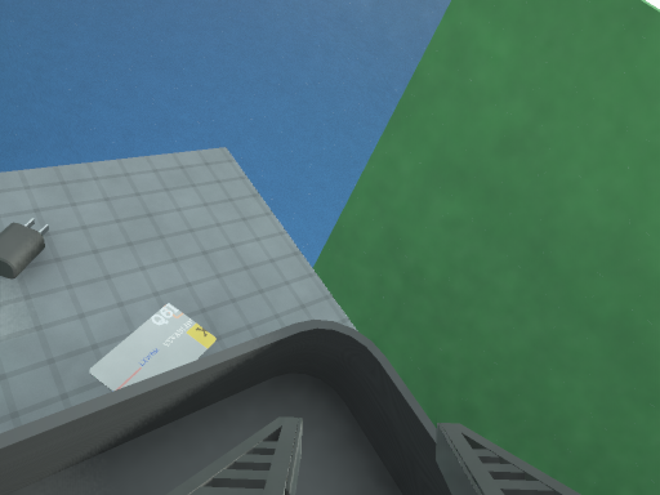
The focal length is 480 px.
### The point at (328, 151) is how far from the camera? Reply in plain English.
The camera is 2071 mm from the point at (328, 151).

### what depth is the point at (23, 164) at
Reply in plain English.
About 1451 mm from the camera.

### What is the depth value of the card at (154, 349)? Reply in plain English.
Depth: 389 mm.

### Is the point at (26, 397) farther from the camera than the point at (174, 83), or is it the other way around? Reply in plain English.
Probably the point at (174, 83).

### At what distance from the camera does the charger at (19, 248) appear? Reply in plain English.
Roughly 382 mm.

### I want to know how far the point at (44, 63) is from the camera. Reply in plain English.
About 1794 mm from the camera.

### How far is the charger at (19, 248) to the card at (154, 349)? Reply in plain English.
Straight line: 132 mm.

